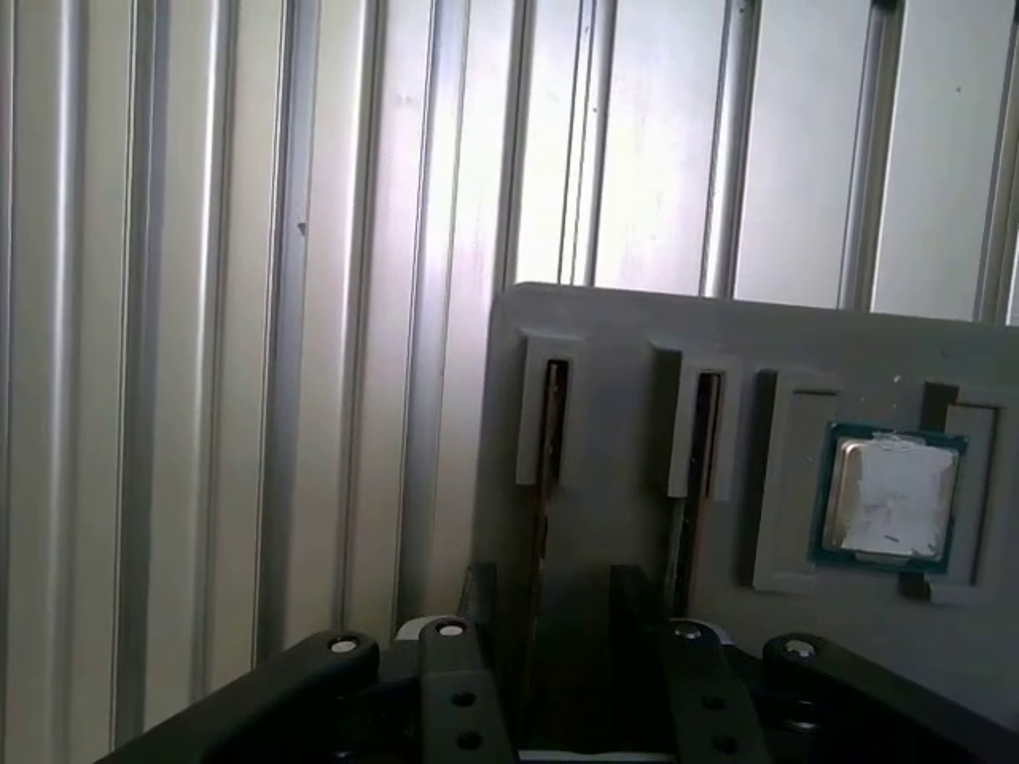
Question: Planning a pinch grasp: is the processor chip seen at x=889, y=495 narrower than the 0.06 metres finger gap? (yes/no)
Answer: yes

Question: Checking: how far is the ribbed table seen at x=191, y=319 from my camera right now (meters)? No need to be exact.
Answer: The camera is 0.17 metres from the ribbed table seen at x=191, y=319.

Question: From the camera, how far is the processor chip seen at x=889, y=495 (meters)? No need to be exact.
Answer: 0.16 metres, roughly.

Question: Give the depth of the grey holder seen at x=637, y=341 relative to the camera. Answer in meters. No need to be exact.
Answer: I'd say 0.17 metres.

